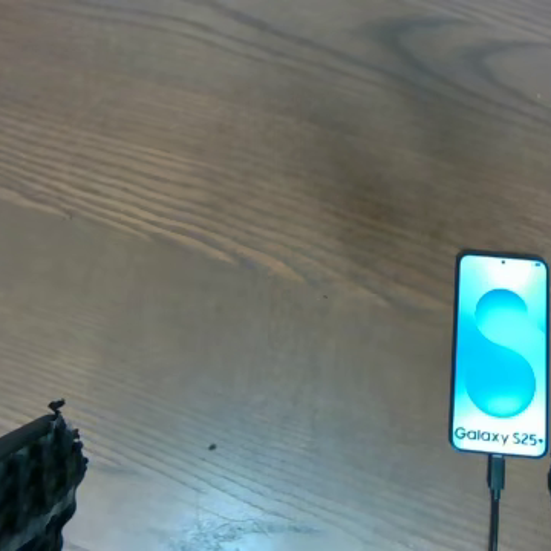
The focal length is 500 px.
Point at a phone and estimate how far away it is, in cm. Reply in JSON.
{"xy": [498, 404], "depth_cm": 38.8}
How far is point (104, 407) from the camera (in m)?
0.40
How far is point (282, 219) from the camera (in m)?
0.43
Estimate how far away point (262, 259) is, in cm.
42.3
